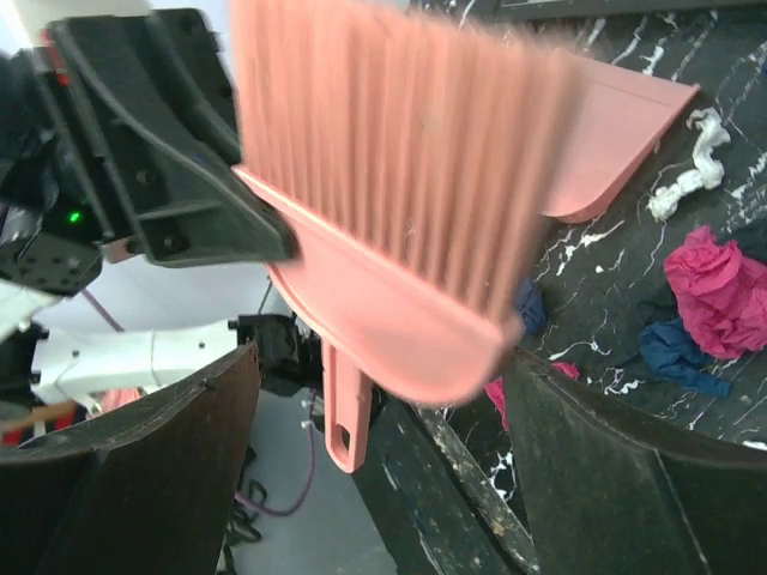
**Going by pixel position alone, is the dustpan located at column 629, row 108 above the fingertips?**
Yes

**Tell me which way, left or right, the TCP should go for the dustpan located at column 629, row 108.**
Right

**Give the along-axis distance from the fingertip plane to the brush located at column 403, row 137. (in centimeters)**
1.9 cm

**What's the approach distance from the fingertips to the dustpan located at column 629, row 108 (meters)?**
0.254 m

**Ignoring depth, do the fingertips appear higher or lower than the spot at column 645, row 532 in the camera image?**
Higher

